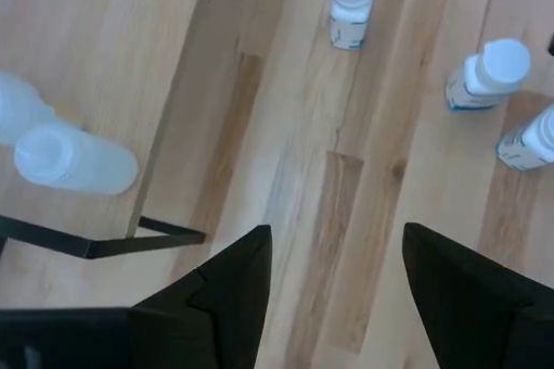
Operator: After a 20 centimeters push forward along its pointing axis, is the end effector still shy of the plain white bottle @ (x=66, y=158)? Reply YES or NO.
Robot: NO
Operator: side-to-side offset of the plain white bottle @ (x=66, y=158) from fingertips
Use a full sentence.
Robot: The sideways correction needed to align the end effector with the plain white bottle @ (x=66, y=158) is 13.2 centimeters left.
